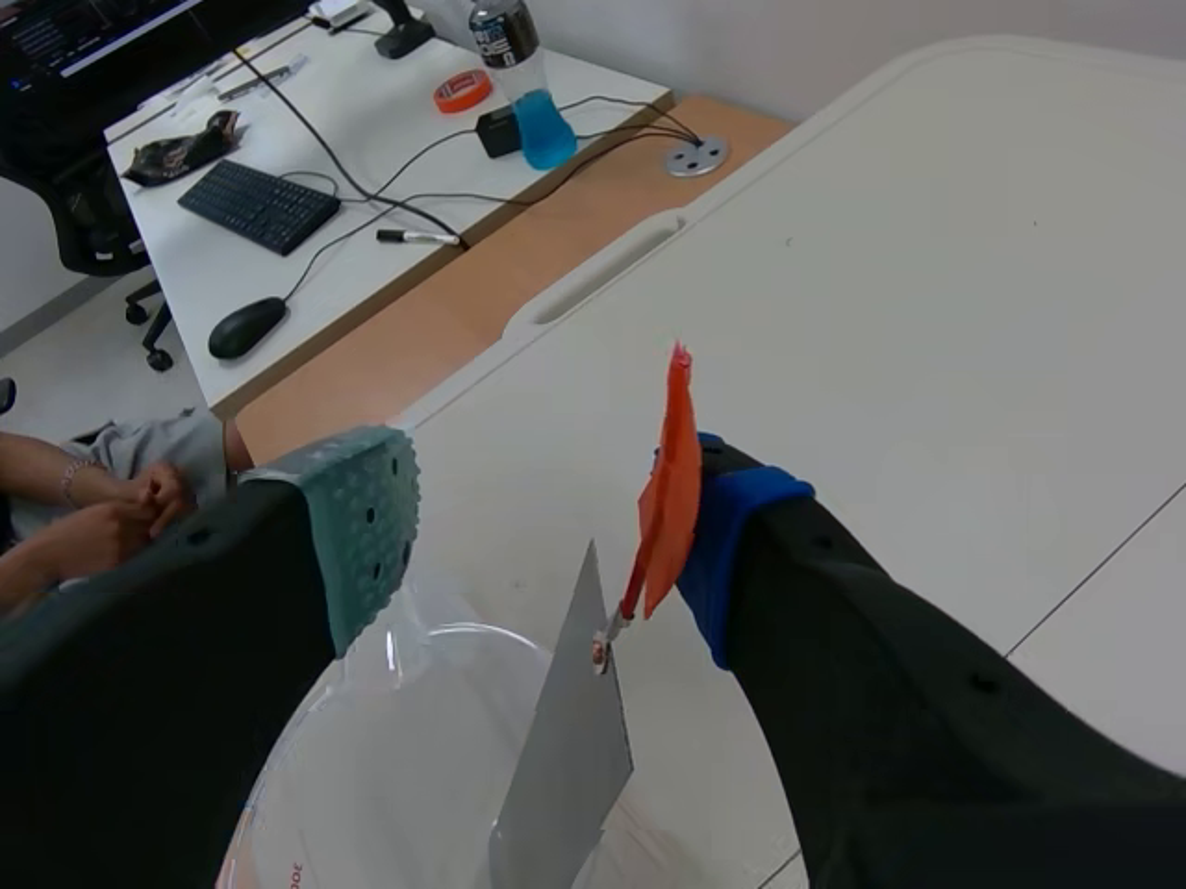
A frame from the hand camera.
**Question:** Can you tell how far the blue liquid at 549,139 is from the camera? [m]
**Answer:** 0.887 metres

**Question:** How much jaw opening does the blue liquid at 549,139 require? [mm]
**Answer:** 57 millimetres

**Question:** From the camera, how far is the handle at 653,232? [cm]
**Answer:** 41.8 centimetres

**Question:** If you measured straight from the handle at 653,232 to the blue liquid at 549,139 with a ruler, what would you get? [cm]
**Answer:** 53.9 centimetres

